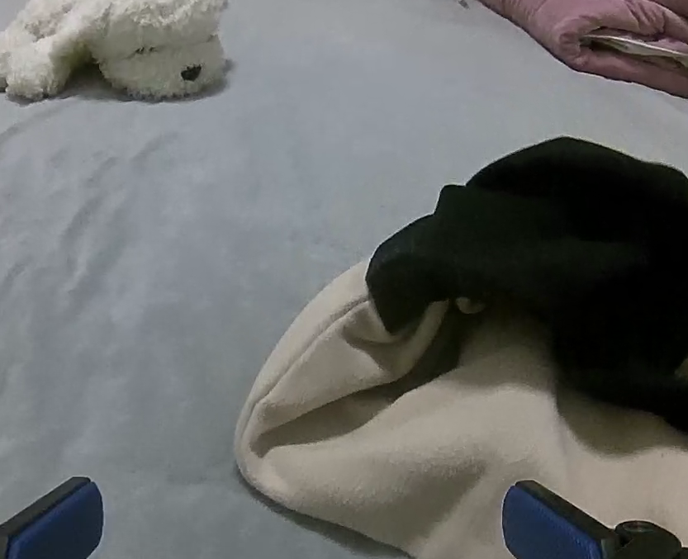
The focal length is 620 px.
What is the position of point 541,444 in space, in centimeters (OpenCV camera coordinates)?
(6.2, 5.0, 18.1)

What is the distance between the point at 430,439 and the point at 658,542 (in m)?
0.112

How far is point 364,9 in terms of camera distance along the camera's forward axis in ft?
3.246

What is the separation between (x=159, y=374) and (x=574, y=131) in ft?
1.665

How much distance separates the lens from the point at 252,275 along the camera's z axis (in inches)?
12.47

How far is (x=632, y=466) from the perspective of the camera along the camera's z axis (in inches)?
7.14

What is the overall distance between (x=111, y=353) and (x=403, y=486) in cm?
14.1

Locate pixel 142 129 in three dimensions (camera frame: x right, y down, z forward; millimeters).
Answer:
(-157, -122, 462)

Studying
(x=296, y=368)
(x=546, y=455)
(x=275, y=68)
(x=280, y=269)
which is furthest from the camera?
(x=275, y=68)

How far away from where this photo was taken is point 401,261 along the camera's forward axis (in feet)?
0.703

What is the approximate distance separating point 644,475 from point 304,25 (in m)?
0.790

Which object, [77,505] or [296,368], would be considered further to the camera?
[296,368]

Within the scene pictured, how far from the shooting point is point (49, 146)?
0.420m

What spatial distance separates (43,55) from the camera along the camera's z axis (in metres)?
0.496

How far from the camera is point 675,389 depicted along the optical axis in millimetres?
184

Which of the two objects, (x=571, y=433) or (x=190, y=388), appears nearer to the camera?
(x=571, y=433)

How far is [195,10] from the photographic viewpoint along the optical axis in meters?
0.504

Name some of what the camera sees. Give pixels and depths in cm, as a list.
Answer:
- white plush dog (116, 38): 49.2 cm
- grey bed (49, 263): 30.3 cm
